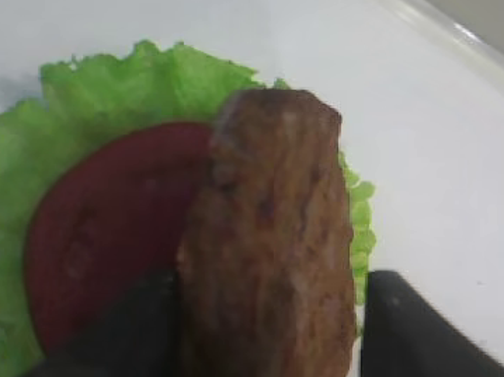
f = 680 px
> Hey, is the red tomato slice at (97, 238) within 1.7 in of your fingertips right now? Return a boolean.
False
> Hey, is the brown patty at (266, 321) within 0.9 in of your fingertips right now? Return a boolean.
True
